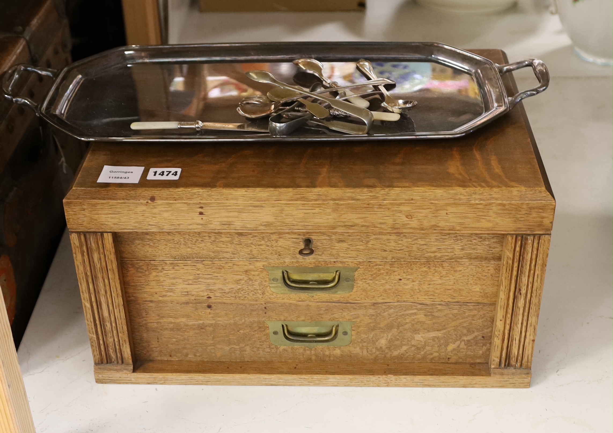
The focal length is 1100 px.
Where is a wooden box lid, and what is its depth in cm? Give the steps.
Position in the image: (328, 186)
Edge pixels: (63, 201), (545, 175)
Apparent span = √((545 − 63)² + (201 − 175)²) = 483 px
Actual span ≈ 44.9 cm
Distance from the camera = focal length × actual span / apparent span = 1100 × 44.9 / 483 = 102.3 cm
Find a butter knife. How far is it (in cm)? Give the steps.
Position in the image: (197, 126)
Edge pixels: (130, 125), (267, 127)
Apparent span = √((267 − 130)² + (127 − 125)²) = 137 px
Actual span ≈ 13.7 cm
Distance from the camera = focal length × actual span / apparent span = 1100 × 13.7 / 137 = 110.0 cm
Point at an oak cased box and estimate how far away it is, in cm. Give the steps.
Position in the image: (362, 226)
Edge pixels: (79, 271), (546, 252)
Apparent span = √((546 − 79)² + (271 − 252)²) = 467 px
Actual span ≈ 45.1 cm
Distance from the camera = focal length × actual span / apparent span = 1100 × 45.1 / 467 = 106.2 cm
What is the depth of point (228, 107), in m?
1.151
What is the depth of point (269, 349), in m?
1.115
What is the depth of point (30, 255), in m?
1.233
